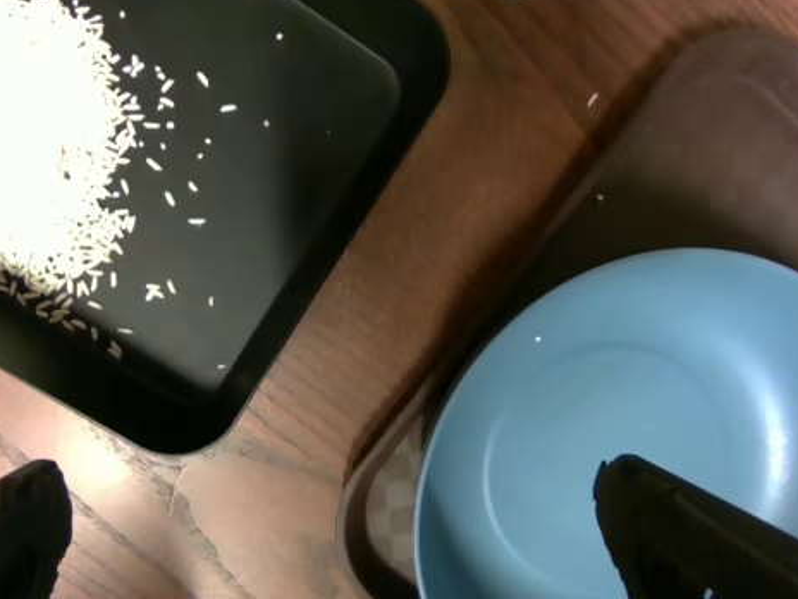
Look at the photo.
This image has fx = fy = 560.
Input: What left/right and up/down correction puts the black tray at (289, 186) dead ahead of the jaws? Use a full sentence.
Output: The offset is 1.6 cm to the left and 0.9 cm up.
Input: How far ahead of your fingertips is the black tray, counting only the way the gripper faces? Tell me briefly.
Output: 15.6 cm forward.
